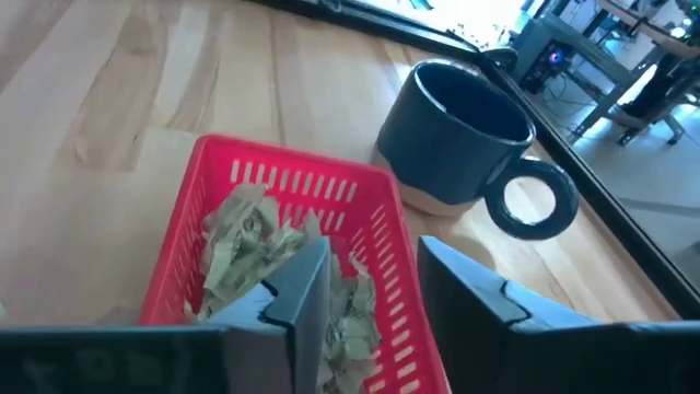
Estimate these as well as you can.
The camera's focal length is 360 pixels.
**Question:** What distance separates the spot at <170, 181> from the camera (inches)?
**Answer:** It's 8.9 inches away.

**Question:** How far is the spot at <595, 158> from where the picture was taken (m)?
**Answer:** Its depth is about 2.695 meters.

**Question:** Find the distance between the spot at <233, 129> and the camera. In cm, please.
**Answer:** Close to 28.1 centimeters.

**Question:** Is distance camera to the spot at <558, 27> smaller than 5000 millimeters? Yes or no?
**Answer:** Yes.

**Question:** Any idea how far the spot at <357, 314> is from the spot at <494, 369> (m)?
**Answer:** Just about 0.120 meters.

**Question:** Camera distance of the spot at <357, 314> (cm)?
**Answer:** 17.9 centimeters or so.

